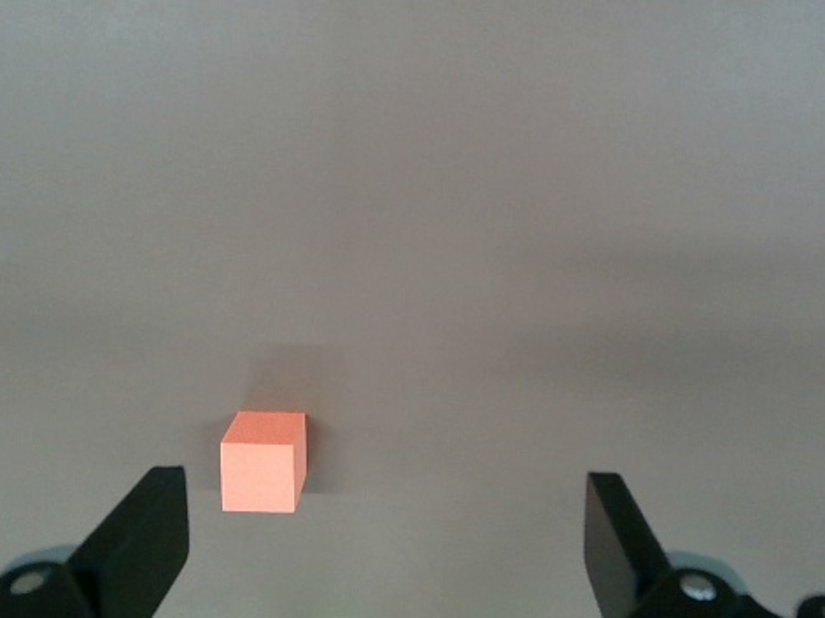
estimated width of the orange block = 69 mm
depth of the orange block = 556 mm
